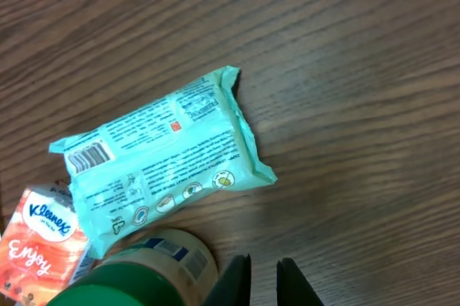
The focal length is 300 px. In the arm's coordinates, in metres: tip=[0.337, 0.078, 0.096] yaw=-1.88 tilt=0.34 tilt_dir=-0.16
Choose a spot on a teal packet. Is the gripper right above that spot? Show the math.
Teal packet: at (172, 153)
Spot straight below the gripper: (275, 200)
Error right in the picture ~ -0.061 m
Error up in the picture ~ 0.033 m
Picture right, in the arm's axes = (cos(yaw), sin(yaw)) = (cos(-1.88), sin(-1.88)) = (-0.304, -0.953)
Picture up, in the arm's axes = (-sin(yaw), cos(yaw)) = (0.953, -0.304)
Move = error right * picture right + error up * picture up = -0.061 * (-0.304, -0.953) + 0.033 * (0.953, -0.304) = (0.050, 0.048) m
New position = tip + move = (0.337, 0.078) + (0.050, 0.048) = (0.387, 0.126) m
Distance to move = sqrt(0.050**2 + 0.048**2) = 0.069 m
Lined up (within 0.02 m)? 0.069 >= 0.02, so no
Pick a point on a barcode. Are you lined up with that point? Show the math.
Barcode: at (92, 155)
Spot straight below the gripper: (275, 200)
Error right in the picture ~ -0.112 m
Error up in the picture ~ 0.031 m
Picture right, in the arm's axes = (cos(yaw), sin(yaw)) = (cos(-1.88), sin(-1.88)) = (-0.304, -0.953)
Picture up, in the arm's axes = (-sin(yaw), cos(yaw)) = (0.953, -0.304)
Move = error right * picture right + error up * picture up = -0.112 * (-0.304, -0.953) + 0.031 * (0.953, -0.304) = (0.064, 0.097) m
New position = tip + move = (0.337, 0.078) + (0.064, 0.097) = (0.401, 0.175) m
Distance to move = sqrt(0.064**2 + 0.097**2) = 0.116 m
Lined up (within 0.02 m)? 0.116 >= 0.02, so no
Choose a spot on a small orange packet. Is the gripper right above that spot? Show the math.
Small orange packet: at (40, 260)
Spot straight below the gripper: (275, 200)
Error right in the picture ~ -0.152 m
Error up in the picture ~ -0.037 m
Picture right, in the arm's axes = (cos(yaw), sin(yaw)) = (cos(-1.88), sin(-1.88)) = (-0.304, -0.953)
Picture up, in the arm's axes = (-sin(yaw), cos(yaw)) = (0.953, -0.304)
Move = error right * picture right + error up * picture up = -0.152 * (-0.304, -0.953) + (-0.037) * (0.953, -0.304) = (0.011, 0.156) m
New position = tip + move = (0.337, 0.078) + (0.011, 0.156) = (0.348, 0.234) m
Distance to move = sqrt(0.011**2 + 0.156**2) = 0.156 m
Lined up (within 0.02 m)? 0.156 >= 0.02, so no
